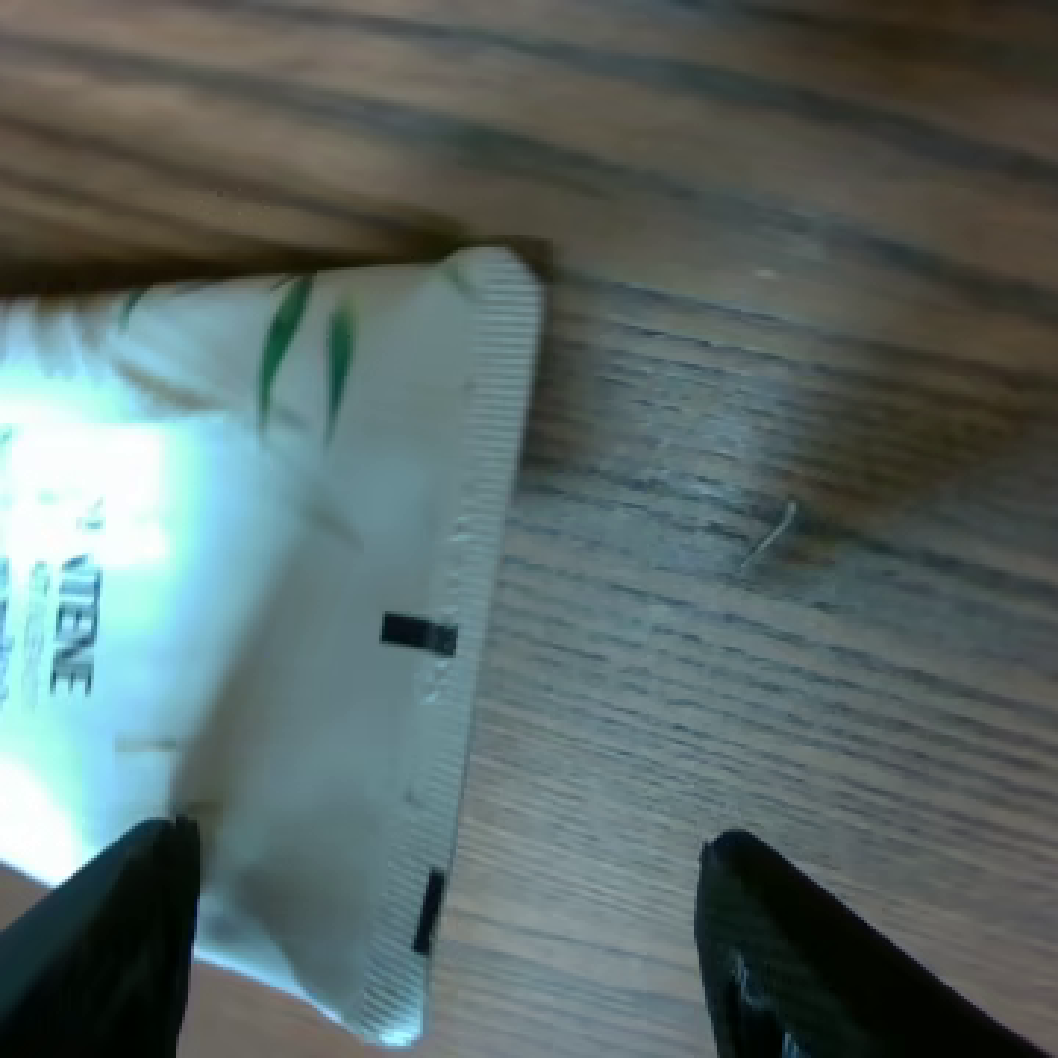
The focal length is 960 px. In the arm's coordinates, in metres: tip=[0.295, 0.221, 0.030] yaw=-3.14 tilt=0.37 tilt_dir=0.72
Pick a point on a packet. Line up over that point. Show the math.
Packet: at (30, 556)
Spot straight below the gripper: (447, 874)
Error right in the image ~ -0.047 m
Error up in the image ~ 0.023 m
Image right, in the arm's axes = (cos(yaw), sin(yaw)) = (cos(-3.14), sin(-3.14)) = (-1.000, -0.002)
Image up, in the arm's axes = (-sin(yaw), cos(yaw)) = (0.002, -1.000)
Move = error right * image right + error up * image up = -0.047 * (-1.000, -0.002) + 0.023 * (0.002, -1.000) = (0.047, -0.023) m
Goal = tip + move = (0.295, 0.221) + (0.047, -0.023) = (0.342, 0.198) m
Length of the move = sqrt(0.047**2 + (-0.023)**2) = 0.052 m
Lined up before the move (within 0.02 m)? 0.052 >= 0.02, so no
